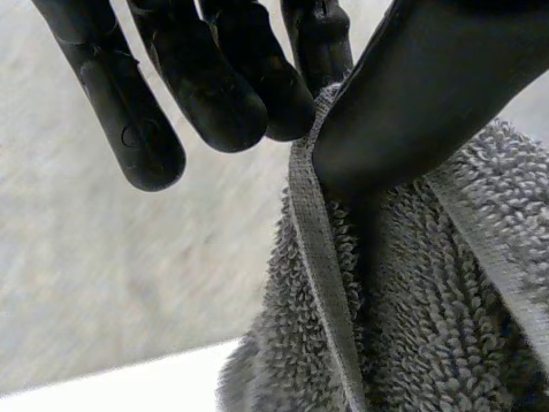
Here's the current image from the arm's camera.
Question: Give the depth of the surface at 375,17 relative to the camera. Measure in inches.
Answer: 30.4 inches

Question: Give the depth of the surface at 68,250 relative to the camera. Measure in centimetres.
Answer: 62.6 centimetres

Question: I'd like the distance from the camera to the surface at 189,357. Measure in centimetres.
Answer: 67.4 centimetres

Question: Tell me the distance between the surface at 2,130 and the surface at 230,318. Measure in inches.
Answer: 16.5 inches

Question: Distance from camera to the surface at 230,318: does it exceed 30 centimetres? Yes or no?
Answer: Yes

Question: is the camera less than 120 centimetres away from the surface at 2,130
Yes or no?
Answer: Yes

